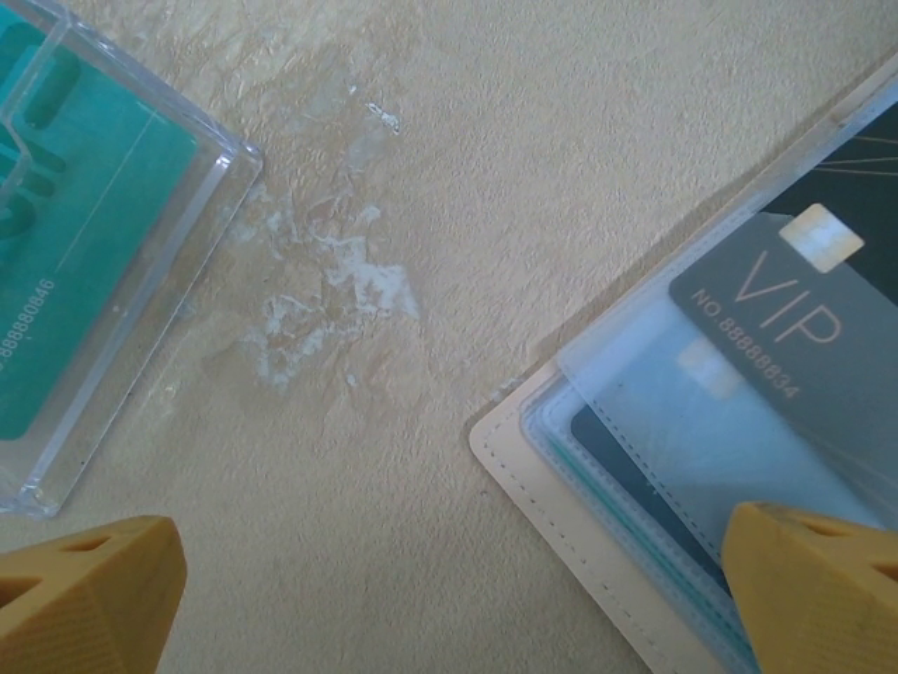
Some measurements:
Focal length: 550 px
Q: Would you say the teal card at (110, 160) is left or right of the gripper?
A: Compared with the jaws, the teal card at (110, 160) is off to the left.
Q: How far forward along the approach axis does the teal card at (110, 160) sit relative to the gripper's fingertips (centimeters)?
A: In the gripper's forward direction, the gap from the tips to the teal card at (110, 160) measures 6.0 cm.
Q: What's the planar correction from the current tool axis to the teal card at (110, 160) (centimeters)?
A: The in-plane displacement from the gripper axis to the teal card at (110, 160) amounts to 7.8 cm to the left and 5.3 cm up.
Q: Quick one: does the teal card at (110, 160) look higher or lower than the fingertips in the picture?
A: In the picture, the teal card at (110, 160) appears higher than the fingertips.
